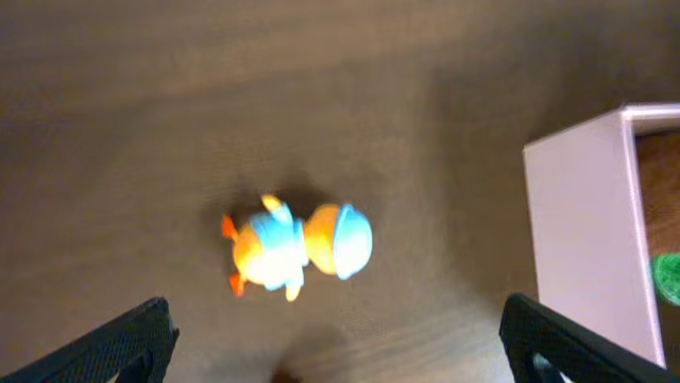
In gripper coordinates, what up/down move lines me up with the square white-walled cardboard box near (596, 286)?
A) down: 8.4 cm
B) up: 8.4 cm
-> A
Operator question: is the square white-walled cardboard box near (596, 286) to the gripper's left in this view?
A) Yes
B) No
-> B
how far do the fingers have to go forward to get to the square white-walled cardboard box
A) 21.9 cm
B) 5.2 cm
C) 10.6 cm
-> C
